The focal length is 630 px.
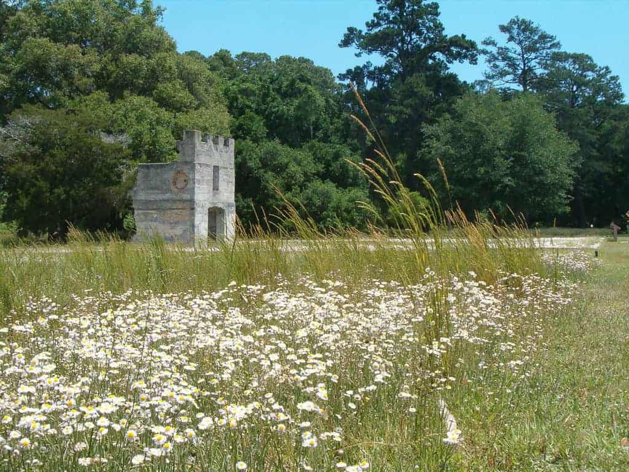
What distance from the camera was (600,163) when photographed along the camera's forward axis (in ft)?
121

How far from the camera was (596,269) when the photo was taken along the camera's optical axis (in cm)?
1109

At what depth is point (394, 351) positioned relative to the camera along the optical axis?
3.95 metres

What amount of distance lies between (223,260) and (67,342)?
4.69m

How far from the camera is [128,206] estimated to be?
76.1ft

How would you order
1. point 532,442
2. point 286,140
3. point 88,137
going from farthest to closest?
point 286,140
point 88,137
point 532,442

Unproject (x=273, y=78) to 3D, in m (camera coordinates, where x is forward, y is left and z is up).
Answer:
(32.34, 2.13, 8.06)

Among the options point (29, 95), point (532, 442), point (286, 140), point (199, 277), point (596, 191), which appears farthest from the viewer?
point (596, 191)

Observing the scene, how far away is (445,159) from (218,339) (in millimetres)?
27633

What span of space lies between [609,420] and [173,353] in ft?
8.24

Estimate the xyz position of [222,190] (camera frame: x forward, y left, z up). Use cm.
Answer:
(2092, 307, 152)

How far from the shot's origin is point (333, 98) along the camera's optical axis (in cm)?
3647

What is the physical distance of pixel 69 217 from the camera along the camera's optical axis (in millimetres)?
21891

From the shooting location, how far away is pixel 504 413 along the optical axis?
3600 mm

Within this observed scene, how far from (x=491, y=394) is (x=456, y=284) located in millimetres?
1842

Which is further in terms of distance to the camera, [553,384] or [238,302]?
[238,302]

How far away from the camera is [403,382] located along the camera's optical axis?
12.2 ft

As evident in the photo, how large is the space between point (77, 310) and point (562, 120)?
37.1 m

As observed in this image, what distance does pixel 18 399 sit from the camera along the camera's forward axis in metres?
2.62

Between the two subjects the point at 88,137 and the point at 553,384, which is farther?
the point at 88,137

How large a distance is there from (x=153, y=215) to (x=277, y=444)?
59.4 feet

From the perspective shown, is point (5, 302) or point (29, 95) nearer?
point (5, 302)

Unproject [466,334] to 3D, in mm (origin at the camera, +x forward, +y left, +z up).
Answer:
(4219, -1018, -660)
